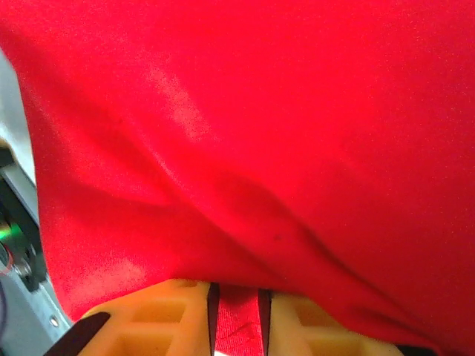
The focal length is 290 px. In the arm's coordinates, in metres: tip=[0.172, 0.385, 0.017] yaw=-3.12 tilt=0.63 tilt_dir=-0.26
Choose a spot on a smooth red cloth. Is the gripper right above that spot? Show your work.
Smooth red cloth: at (276, 144)
Where the gripper would land: (240, 282)
Gap right in the image ≈ 0.010 m
Gap up in the image ≈ 0.046 m
Image right, in the arm's axes = (cos(yaw), sin(yaw)) = (cos(-3.12), sin(-3.12)) = (-1.000, -0.022)
Image up, in the arm's axes = (-sin(yaw), cos(yaw)) = (0.022, -1.000)
Move = gap right * image right + gap up * image up = 0.010 * (-1.000, -0.022) + 0.046 * (0.022, -1.000) = (-0.009, -0.046) m
New position = tip + move = (0.172, 0.385) + (-0.009, -0.046) = (0.163, 0.339) m
Distance to move = sqrt((-0.009)^2 + (-0.046)^2) = 0.047 m
Lined up (within 0.02 m)? 0.047 >= 0.02, so no
